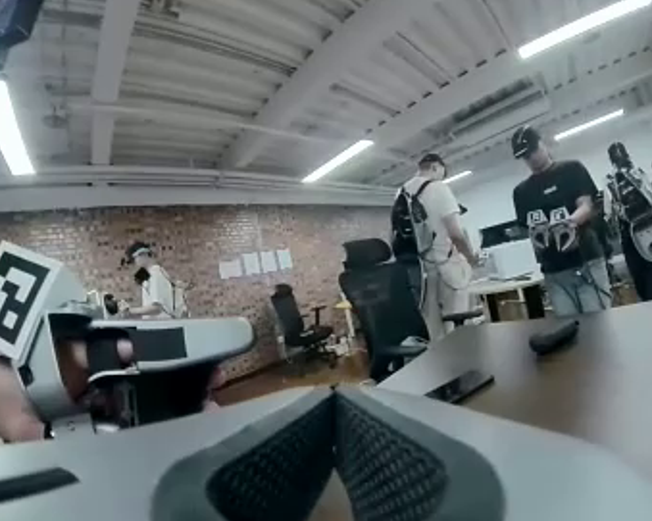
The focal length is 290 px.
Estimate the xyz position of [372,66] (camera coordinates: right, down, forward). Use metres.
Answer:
(0.453, -1.915, 2.493)

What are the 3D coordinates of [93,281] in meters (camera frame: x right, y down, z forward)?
(-2.549, 0.262, 2.701)

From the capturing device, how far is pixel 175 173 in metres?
3.06

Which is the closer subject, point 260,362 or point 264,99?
point 264,99

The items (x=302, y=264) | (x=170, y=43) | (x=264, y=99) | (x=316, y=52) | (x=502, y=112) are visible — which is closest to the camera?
(x=170, y=43)

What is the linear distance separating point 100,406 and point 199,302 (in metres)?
3.64

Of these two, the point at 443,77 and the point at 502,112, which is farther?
the point at 502,112

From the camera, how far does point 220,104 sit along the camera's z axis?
2.64 metres

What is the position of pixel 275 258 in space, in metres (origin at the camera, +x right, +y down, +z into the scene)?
(-0.754, -0.027, 4.328)

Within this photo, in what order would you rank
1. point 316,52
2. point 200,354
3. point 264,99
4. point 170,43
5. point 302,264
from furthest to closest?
point 302,264
point 264,99
point 316,52
point 170,43
point 200,354

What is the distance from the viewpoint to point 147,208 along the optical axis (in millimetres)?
3220

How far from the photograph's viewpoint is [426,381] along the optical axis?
2.322 feet

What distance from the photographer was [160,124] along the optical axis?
266.3 centimetres

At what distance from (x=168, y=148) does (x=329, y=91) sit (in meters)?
2.09

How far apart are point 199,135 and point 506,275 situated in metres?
3.44

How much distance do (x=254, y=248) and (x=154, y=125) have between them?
6.862 ft

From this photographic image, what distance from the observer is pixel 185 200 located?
3.49m

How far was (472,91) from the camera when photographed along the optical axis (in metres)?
2.77

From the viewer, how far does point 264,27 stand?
1.81m

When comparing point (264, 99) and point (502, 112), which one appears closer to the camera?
point (264, 99)

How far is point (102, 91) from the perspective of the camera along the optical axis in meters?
1.56

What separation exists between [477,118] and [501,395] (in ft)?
13.53

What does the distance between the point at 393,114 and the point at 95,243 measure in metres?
3.98
